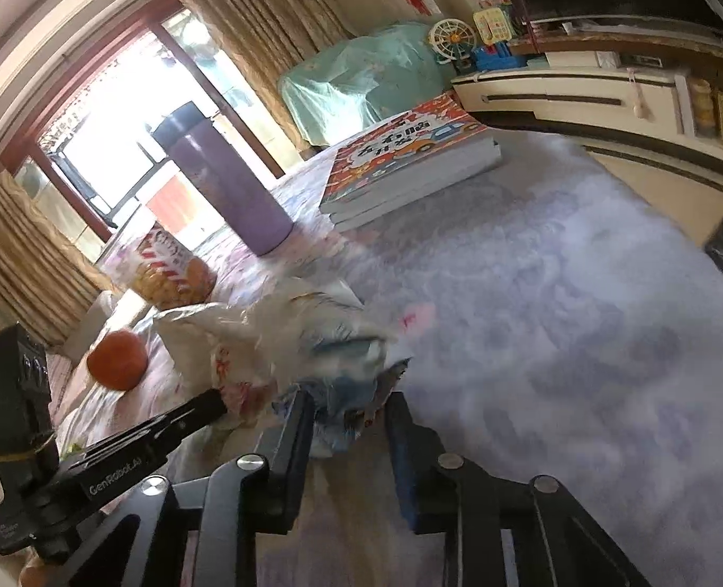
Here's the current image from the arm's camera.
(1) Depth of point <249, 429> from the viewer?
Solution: 0.150 m
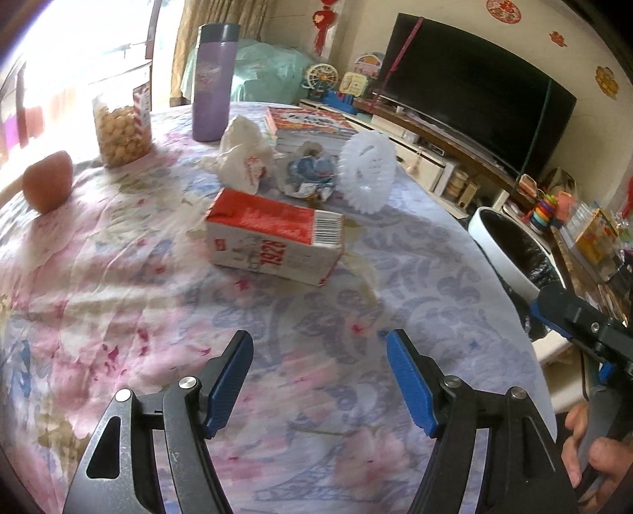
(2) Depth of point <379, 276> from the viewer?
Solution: 0.194 m
